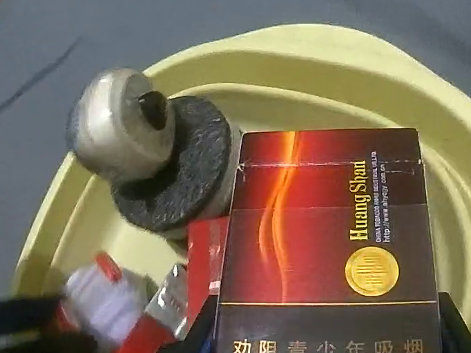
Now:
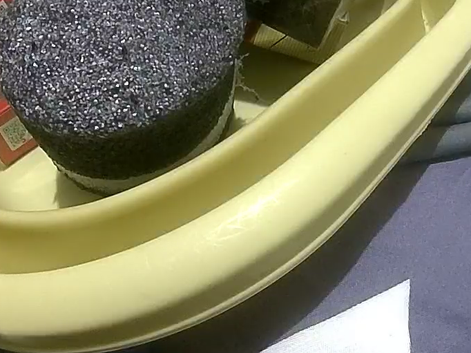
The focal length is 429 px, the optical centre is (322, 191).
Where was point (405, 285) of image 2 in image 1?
hidden
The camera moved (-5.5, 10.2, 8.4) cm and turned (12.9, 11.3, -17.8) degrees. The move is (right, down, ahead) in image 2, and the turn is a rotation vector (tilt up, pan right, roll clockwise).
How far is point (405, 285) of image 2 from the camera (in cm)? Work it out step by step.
Match in image 1: hidden, so can't triangulate
Depth by eye ~ 12.7 cm
